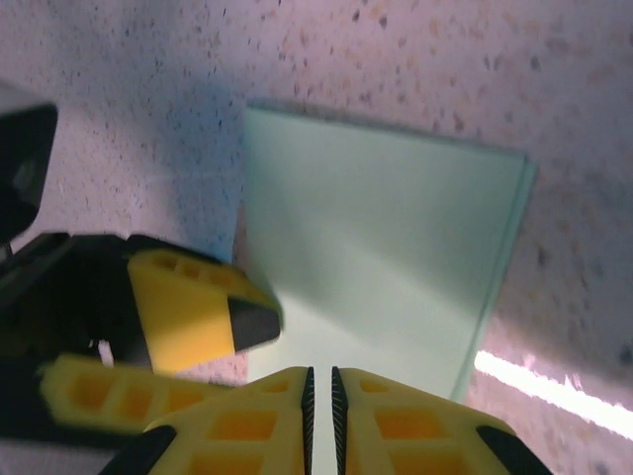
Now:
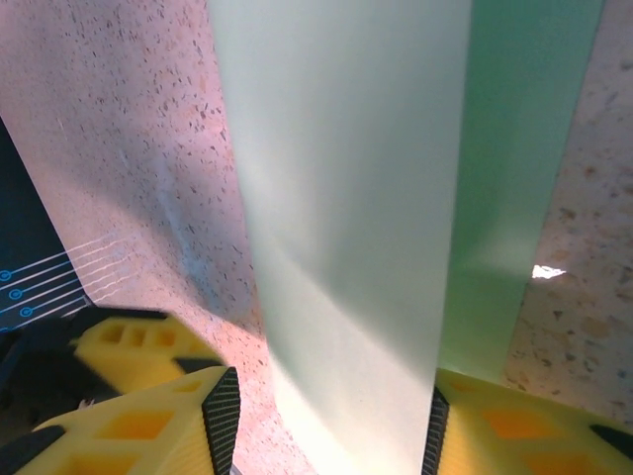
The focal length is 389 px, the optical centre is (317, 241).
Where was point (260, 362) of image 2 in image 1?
hidden
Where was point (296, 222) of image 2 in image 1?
[290, 335]
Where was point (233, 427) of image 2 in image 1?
on the gripper
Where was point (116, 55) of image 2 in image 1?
[144, 167]
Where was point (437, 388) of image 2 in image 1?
on the gripper
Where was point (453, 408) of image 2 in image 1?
on the gripper
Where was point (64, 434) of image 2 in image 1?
on the gripper
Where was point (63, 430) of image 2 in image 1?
on the gripper
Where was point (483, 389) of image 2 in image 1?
on the gripper
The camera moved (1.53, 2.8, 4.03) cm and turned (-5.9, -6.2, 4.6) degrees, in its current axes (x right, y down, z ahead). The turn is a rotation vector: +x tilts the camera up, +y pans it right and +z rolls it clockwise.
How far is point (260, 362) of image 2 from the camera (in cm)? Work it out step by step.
Same point in image 1: hidden, so can't triangulate
Estimated depth ≈ 19.5 cm
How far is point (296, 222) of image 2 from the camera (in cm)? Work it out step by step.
Same point in image 1: (290, 335)
Lens distortion: small
Without the rotation = (290, 335) rotated by (5.9, 6.2, -4.6) degrees = (338, 294)
Parallax in y = 294 - 222 = 72 px
Pixels from centre = 294 - 241 = 53 px
Depth = (focal length × move down - pixels from centre × move ahead) / parallax = (389 × 2.8 - 53 × 4.03) / 72 = (1089.2 - 213.59) / 72 = 875.61 / 72 = 12.2 cm
